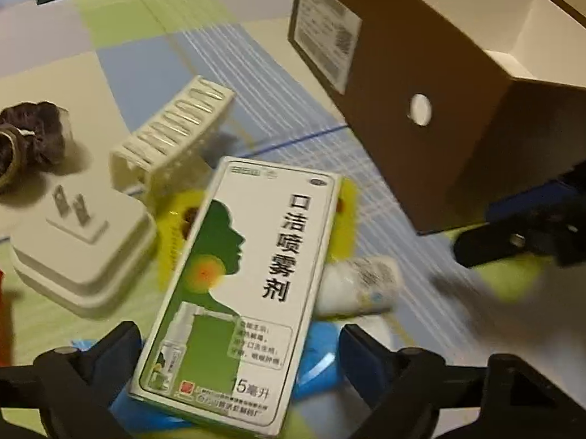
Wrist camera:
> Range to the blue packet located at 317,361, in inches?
Somewhere near 6.5 in.
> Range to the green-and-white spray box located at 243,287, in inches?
Somewhere near 6.0 in.
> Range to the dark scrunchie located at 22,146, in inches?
Somewhere near 8.2 in.
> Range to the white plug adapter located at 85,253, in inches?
Somewhere near 7.4 in.
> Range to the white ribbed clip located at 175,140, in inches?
Somewhere near 8.7 in.
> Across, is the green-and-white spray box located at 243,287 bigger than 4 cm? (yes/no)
Yes
